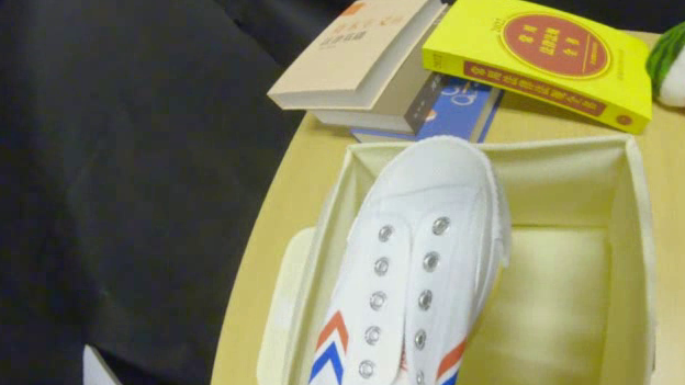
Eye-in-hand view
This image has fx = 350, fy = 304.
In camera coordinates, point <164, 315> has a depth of 78 centimetres.
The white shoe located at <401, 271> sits 14 centimetres from the camera.
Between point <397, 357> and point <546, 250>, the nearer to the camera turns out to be point <397, 357>.
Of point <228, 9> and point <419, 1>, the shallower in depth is point <419, 1>.
